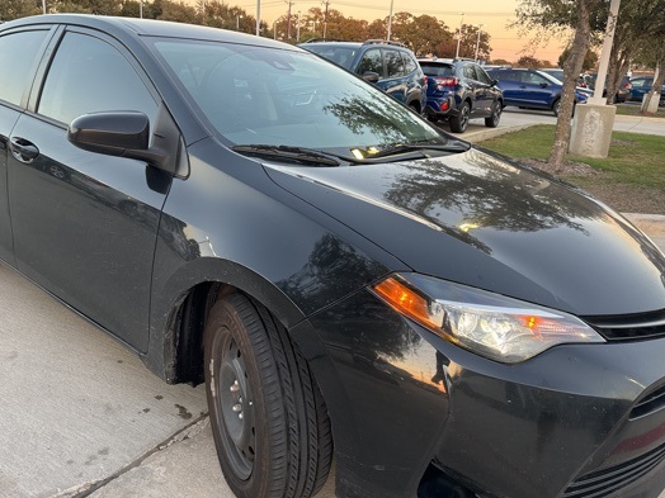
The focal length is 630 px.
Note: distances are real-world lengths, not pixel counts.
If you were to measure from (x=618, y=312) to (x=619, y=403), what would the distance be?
29 cm

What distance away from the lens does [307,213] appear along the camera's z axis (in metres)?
1.90

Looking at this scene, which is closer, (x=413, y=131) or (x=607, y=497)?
(x=607, y=497)

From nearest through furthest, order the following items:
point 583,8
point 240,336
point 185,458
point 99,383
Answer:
point 240,336 → point 185,458 → point 99,383 → point 583,8

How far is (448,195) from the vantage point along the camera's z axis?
7.26 ft

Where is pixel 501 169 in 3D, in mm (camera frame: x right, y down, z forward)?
(753, -357, 2817)

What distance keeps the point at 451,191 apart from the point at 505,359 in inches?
31.9

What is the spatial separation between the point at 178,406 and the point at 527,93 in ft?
73.4

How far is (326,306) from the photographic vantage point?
176 centimetres

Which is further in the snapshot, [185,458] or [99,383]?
[99,383]

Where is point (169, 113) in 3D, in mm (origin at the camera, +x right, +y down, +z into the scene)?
(-625, -521, 2360)

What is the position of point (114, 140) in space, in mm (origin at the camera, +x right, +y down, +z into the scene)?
(-788, -395, 2224)

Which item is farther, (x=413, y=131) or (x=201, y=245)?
(x=413, y=131)

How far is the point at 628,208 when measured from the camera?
6681mm

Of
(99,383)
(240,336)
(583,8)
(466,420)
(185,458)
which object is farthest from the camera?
(583,8)

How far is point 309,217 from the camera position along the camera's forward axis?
189 centimetres

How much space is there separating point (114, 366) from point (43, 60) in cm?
159

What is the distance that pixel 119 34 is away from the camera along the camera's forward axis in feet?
8.85

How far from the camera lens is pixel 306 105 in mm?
2909

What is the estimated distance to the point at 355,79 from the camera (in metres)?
3.51

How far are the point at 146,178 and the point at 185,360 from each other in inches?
28.3

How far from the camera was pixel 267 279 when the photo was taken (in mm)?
1875

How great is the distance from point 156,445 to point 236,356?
0.71 m
